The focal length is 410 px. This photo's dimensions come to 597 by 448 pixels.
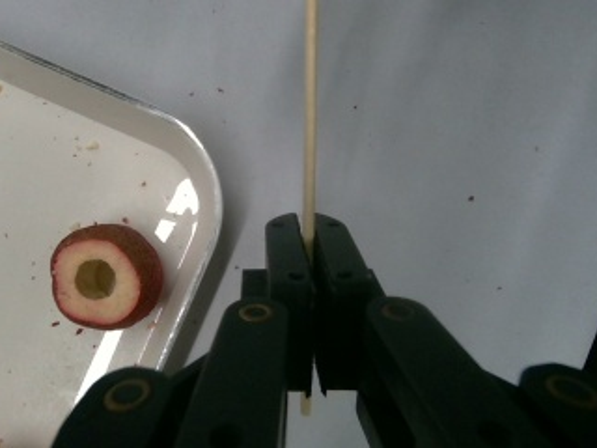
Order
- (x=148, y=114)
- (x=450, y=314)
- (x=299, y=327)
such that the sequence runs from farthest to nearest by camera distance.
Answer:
(x=450, y=314), (x=148, y=114), (x=299, y=327)

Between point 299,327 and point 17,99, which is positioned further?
point 17,99

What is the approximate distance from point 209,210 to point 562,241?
0.11m

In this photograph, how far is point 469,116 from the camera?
0.14 metres

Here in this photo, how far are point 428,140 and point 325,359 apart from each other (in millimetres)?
88

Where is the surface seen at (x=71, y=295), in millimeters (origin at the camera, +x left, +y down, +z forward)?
(62, 20, 104)

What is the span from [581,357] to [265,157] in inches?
4.75

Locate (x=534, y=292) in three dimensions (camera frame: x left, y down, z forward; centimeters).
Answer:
(-7.6, 2.2, 13.8)

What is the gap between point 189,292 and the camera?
0.371 feet

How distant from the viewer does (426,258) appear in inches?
5.35

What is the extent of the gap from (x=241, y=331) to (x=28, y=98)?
11.4cm

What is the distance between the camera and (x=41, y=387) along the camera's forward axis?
12.1 centimetres

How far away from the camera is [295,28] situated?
13.5 cm

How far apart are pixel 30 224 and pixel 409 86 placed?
0.13 meters

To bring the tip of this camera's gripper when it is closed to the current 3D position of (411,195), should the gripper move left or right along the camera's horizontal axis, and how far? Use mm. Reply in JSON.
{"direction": "right", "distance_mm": 38}

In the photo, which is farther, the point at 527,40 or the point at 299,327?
the point at 527,40

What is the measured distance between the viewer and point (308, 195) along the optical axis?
90 millimetres

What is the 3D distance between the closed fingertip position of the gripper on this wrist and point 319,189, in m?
0.03

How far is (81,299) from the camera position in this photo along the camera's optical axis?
0.10 metres

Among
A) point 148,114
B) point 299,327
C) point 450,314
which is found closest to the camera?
point 299,327

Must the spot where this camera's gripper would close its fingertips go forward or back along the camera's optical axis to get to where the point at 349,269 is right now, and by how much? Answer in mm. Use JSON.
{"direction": "back", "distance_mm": 34}

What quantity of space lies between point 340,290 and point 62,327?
97 mm

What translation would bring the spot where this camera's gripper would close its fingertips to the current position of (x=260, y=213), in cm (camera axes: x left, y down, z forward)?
(1.1, -1.1, 1.8)

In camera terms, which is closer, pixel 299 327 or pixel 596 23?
pixel 299 327

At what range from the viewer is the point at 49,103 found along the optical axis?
124 millimetres

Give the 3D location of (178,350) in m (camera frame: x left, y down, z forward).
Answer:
(0.039, 0.041, 0.128)

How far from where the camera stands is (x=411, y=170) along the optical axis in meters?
0.14
